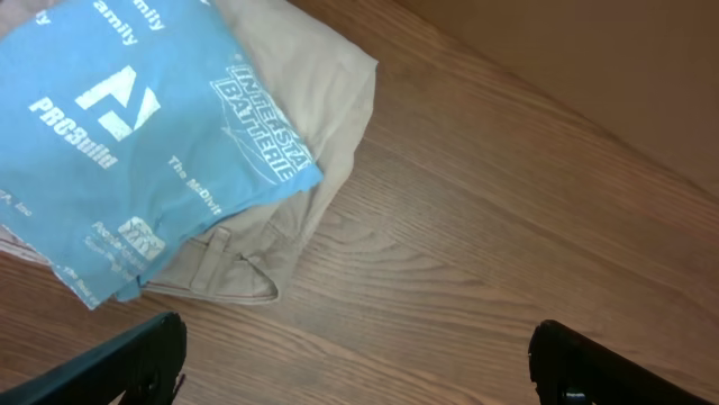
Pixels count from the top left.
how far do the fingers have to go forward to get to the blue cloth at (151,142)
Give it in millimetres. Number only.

183

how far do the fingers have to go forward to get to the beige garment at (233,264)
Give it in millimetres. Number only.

179

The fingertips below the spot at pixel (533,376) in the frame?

no

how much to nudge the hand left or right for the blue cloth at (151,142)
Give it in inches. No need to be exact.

left: 6

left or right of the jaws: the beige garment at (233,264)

left

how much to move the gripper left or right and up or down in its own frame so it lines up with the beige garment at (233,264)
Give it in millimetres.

left: 106 and down: 107

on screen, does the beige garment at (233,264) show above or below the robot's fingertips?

above

